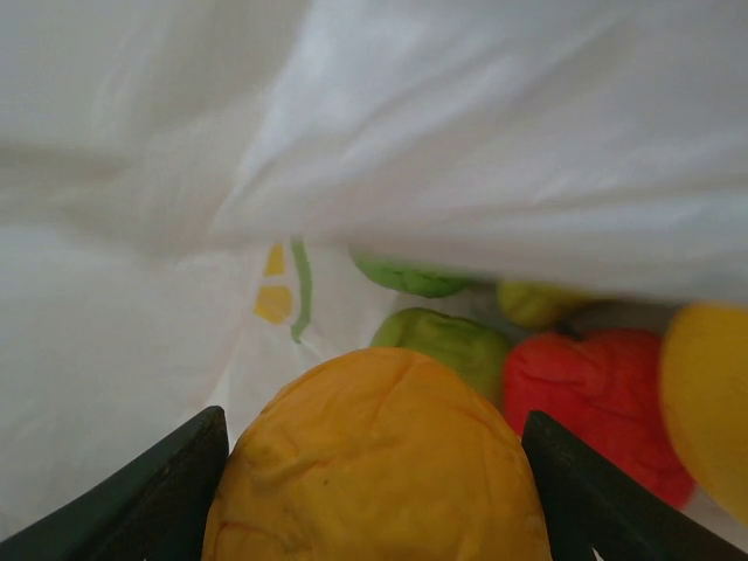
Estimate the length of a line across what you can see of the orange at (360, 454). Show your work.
True size ~ 5.6 cm
Edges: (231, 454), (525, 454)
Size in the image = 525 - 231 = 294 px
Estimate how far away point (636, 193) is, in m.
0.176
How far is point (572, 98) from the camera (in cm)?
19.5
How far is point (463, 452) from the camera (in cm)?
8.0
